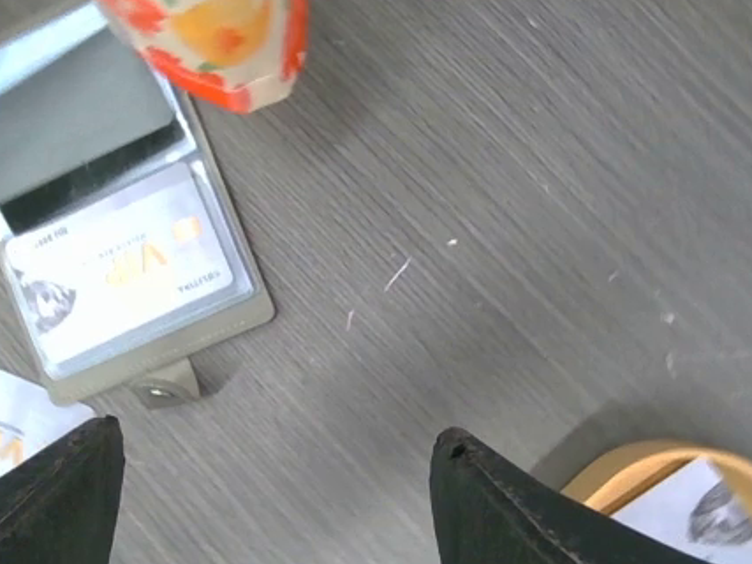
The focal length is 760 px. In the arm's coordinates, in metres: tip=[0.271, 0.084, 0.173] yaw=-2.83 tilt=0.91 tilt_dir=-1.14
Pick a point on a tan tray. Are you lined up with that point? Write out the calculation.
Tan tray: pixel (641, 462)
Where the gripper would land if it went straight down: (336, 407)
Error right in the picture ~ 0.113 m
Error up in the picture ~ -0.018 m
Picture right, in the arm's axes = (cos(yaw), sin(yaw)) = (cos(-2.83), sin(-2.83)) = (-0.952, -0.307)
Picture up, in the arm's axes = (-sin(yaw), cos(yaw)) = (0.307, -0.952)
Move = error right * picture right + error up * picture up = 0.113 * (-0.952, -0.307) + (-0.018) * (0.307, -0.952) = (-0.113, -0.018) m
New position = tip + move = (0.271, 0.084) + (-0.113, -0.018) = (0.158, 0.066) m
Length of the move = sqrt((-0.113)**2 + (-0.018)**2) = 0.114 m
Lined up (within 0.02 m)? 0.114 >= 0.02, so no
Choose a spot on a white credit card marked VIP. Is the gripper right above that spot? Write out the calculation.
White credit card marked VIP: pixel (129, 259)
Where the gripper would land if it went straight down: (336, 407)
Error right in the picture ~ -0.084 m
Error up in the picture ~ 0.060 m
Picture right, in the arm's axes = (cos(yaw), sin(yaw)) = (cos(-2.83), sin(-2.83)) = (-0.952, -0.307)
Picture up, in the arm's axes = (-sin(yaw), cos(yaw)) = (0.307, -0.952)
Move = error right * picture right + error up * picture up = -0.084 * (-0.952, -0.307) + 0.060 * (0.307, -0.952) = (0.098, -0.031) m
New position = tip + move = (0.271, 0.084) + (0.098, -0.031) = (0.369, 0.053) m
Length of the move = sqrt(0.098**2 + (-0.031)**2) = 0.103 m
Lined up (within 0.02 m)? 0.103 >= 0.02, so no
